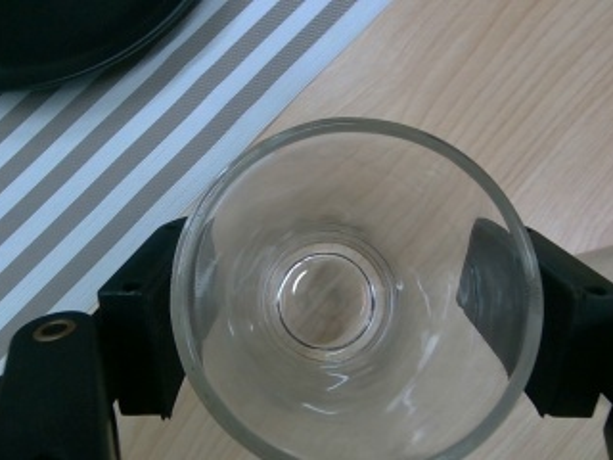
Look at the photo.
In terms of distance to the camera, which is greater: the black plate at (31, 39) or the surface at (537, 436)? The black plate at (31, 39).
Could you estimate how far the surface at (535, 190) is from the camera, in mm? 209 mm.
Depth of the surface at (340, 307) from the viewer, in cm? 17.6 cm.
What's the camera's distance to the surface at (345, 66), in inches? 8.9 in.
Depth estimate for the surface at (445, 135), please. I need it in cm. 21.6 cm.
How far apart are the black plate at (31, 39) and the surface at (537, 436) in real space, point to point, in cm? 32.5 cm.
